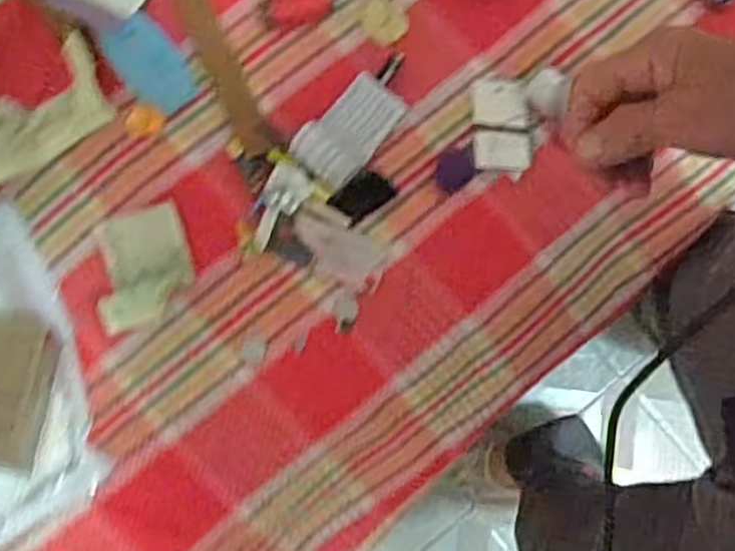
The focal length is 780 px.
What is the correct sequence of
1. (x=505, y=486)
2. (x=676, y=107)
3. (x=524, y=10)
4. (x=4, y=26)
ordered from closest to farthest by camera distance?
1. (x=676, y=107)
2. (x=4, y=26)
3. (x=524, y=10)
4. (x=505, y=486)

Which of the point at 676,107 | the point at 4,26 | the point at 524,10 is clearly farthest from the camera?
the point at 524,10

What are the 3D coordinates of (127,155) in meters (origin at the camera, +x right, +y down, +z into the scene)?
(-0.182, -0.091, 0.585)

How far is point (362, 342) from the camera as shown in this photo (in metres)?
0.584

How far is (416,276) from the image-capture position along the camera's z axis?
59.6 centimetres

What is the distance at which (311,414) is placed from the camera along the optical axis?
57.3cm

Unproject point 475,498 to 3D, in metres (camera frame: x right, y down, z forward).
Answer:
(0.166, 0.343, 1.195)

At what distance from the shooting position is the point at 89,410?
1.875 feet

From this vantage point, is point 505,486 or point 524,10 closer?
point 524,10

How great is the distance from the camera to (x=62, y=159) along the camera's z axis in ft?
1.924

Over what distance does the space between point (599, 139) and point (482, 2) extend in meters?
0.264

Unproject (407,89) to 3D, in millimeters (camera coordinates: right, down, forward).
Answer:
(32, -148, 619)

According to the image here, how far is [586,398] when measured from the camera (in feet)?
3.996

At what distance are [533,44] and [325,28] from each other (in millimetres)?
166

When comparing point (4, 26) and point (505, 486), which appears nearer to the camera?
point (4, 26)

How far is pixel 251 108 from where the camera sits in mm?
601

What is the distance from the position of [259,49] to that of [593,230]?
299 mm

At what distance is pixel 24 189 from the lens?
0.586m

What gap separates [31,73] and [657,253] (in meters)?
0.510

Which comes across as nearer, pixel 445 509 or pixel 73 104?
pixel 73 104

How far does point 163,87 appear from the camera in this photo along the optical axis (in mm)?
592

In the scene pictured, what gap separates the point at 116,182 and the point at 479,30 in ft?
1.019

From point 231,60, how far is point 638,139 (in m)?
0.335
